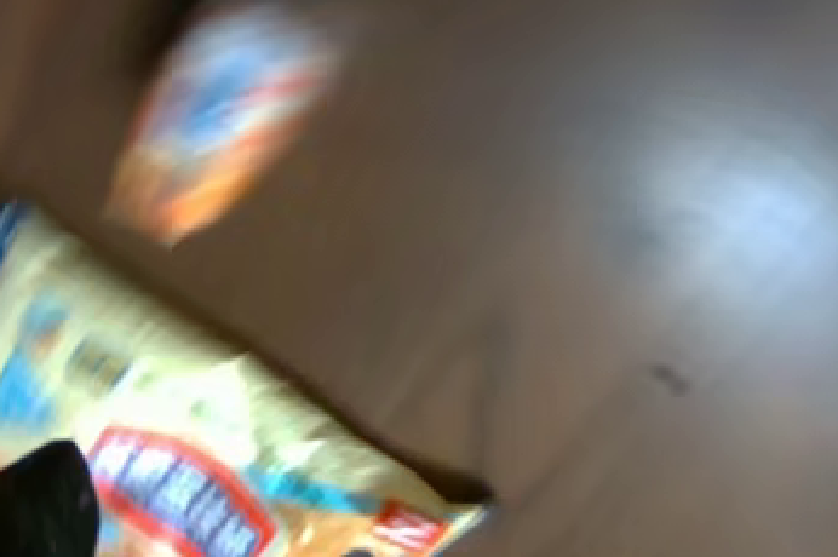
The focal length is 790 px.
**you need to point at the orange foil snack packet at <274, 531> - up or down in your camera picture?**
down

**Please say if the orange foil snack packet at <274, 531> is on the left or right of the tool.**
left

